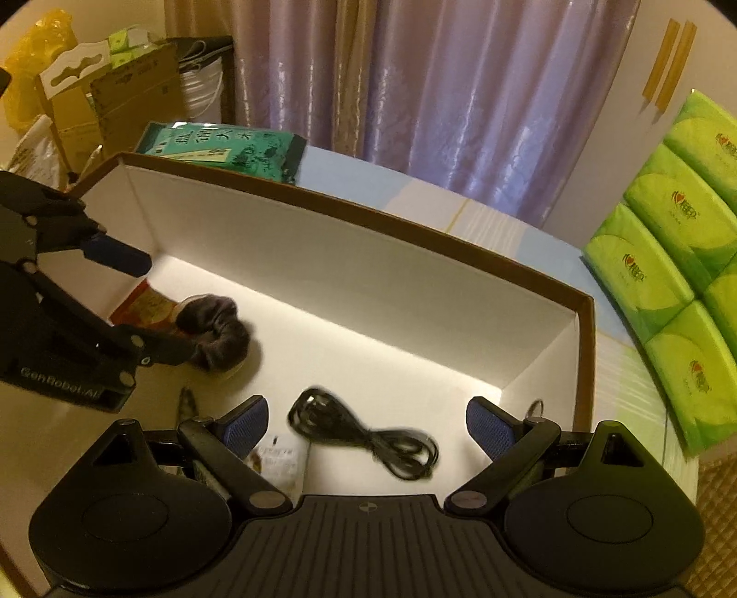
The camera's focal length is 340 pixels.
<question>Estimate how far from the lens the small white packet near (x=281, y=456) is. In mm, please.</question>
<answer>Approximately 199 mm.</answer>
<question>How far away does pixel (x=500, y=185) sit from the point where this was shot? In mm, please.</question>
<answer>Approximately 1136 mm.</answer>
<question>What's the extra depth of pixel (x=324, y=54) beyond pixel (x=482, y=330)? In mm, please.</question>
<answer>Approximately 715 mm.</answer>
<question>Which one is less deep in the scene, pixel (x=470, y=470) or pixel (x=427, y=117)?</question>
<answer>Pixel (x=470, y=470).</answer>
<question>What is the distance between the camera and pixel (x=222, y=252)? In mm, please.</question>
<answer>Approximately 241 mm.</answer>
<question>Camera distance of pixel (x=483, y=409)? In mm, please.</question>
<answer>Approximately 113 mm.</answer>
